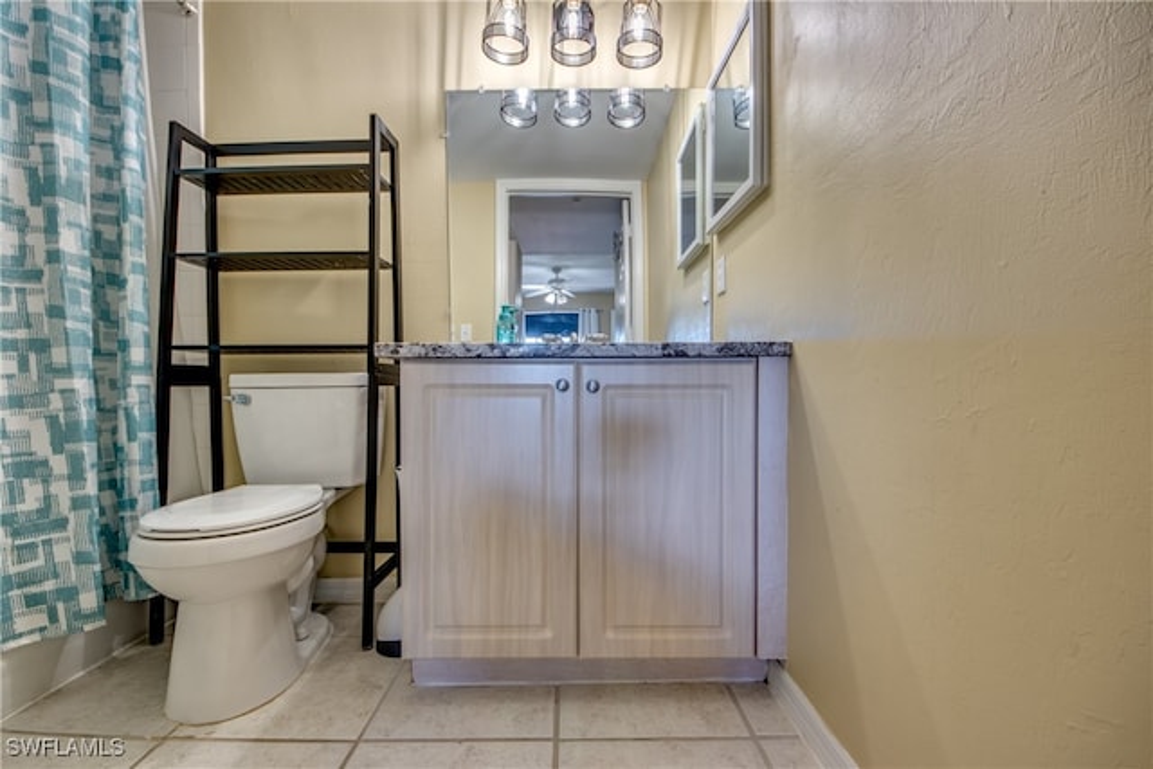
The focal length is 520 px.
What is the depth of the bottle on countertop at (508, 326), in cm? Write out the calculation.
Edges: (507, 304), (506, 343)
True size ~ 14.4 cm
Size in the image = sqrt((507 - 506)**2 + (343 - 304)**2) = 39 px
Depth = focal length * true size / size in the image = 520 * 14.4 / 39 = 192.0 cm
